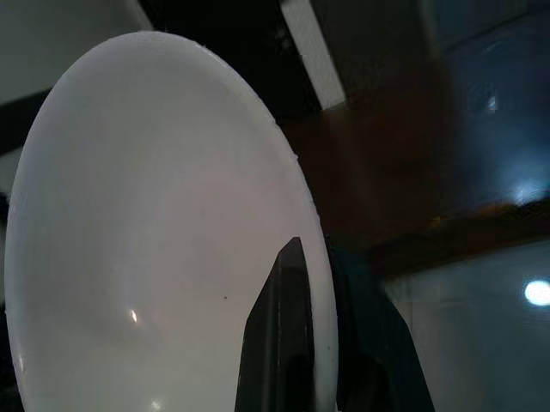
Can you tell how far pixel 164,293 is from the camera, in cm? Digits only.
14.3

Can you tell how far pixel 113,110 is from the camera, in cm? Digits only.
12.1

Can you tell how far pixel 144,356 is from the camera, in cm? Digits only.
13.9

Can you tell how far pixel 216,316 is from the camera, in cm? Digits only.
13.0

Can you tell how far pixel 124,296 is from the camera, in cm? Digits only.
15.0

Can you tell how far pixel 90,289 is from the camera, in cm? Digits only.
15.1

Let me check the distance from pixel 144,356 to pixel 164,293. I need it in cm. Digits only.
2.5

